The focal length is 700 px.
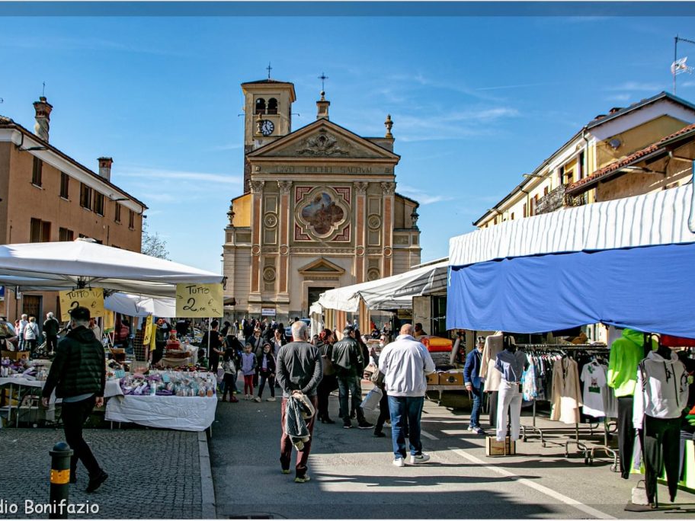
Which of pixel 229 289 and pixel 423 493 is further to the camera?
pixel 229 289

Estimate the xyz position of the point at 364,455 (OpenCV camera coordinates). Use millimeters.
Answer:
(232, 2658, 9506)

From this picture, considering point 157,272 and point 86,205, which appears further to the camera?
point 86,205

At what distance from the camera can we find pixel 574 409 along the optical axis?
30.5 ft

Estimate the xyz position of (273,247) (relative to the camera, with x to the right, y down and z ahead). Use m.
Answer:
(-5.26, -0.89, 49.35)

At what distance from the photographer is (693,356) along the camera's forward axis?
34.9 ft

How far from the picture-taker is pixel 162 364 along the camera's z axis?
1457cm

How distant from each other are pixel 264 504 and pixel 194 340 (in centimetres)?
2375

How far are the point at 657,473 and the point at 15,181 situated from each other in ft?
85.4

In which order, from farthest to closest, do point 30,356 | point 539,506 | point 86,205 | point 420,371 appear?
point 86,205 > point 30,356 > point 420,371 > point 539,506

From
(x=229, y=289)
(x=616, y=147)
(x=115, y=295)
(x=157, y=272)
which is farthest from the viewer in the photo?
(x=229, y=289)

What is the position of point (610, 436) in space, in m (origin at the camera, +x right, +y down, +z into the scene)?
(3.98, 2.65, 10.63)

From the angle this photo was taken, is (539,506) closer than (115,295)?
Yes

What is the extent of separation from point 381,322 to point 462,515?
38.9 metres

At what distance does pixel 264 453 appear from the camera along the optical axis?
9544 mm

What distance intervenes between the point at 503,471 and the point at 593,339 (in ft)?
54.7

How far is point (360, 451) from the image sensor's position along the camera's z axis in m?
9.88

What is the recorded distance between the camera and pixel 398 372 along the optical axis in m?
8.63

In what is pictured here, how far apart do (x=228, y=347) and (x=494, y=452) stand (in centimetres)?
836

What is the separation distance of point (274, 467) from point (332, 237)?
41140mm

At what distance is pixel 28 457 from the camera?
7.86 meters

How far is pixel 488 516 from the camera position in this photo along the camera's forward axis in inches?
254

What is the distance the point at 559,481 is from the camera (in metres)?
8.02
